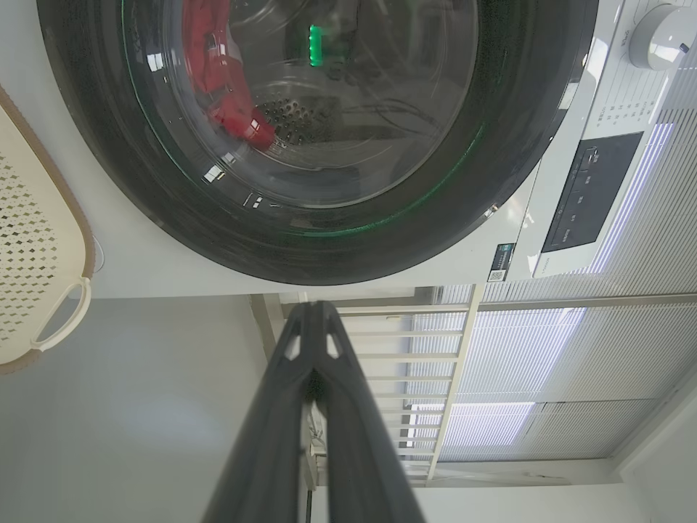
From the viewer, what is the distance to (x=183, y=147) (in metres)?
0.363

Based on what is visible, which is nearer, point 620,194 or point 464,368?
point 620,194

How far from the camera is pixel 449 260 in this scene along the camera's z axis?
497mm

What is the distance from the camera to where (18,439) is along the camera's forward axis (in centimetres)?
45.0

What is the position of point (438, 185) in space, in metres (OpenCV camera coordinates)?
(0.097, -0.083, 0.395)

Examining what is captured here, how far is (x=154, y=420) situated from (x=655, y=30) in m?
1.062

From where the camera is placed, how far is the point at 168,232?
398mm

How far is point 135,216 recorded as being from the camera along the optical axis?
436 millimetres

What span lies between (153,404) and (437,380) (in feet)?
4.544

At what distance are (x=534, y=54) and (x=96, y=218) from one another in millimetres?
527

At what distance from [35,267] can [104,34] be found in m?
0.318

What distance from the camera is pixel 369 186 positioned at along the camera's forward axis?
0.428 metres

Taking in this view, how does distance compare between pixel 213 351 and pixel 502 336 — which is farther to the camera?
pixel 502 336

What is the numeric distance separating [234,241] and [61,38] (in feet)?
0.830

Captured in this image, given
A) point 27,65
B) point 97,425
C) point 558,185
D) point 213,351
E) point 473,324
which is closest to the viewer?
point 27,65

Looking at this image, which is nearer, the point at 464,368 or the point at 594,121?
the point at 594,121

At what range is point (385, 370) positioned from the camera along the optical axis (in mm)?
1854

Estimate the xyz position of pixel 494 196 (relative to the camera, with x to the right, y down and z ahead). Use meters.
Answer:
(0.153, -0.069, 0.388)

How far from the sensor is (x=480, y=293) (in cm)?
154.1

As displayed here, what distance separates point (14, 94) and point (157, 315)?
1.978 ft

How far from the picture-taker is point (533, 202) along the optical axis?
17.61 inches

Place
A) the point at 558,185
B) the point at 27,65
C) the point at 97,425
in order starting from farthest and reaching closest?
the point at 97,425, the point at 558,185, the point at 27,65

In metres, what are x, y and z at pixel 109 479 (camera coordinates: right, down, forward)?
(-0.460, 0.426, 0.637)
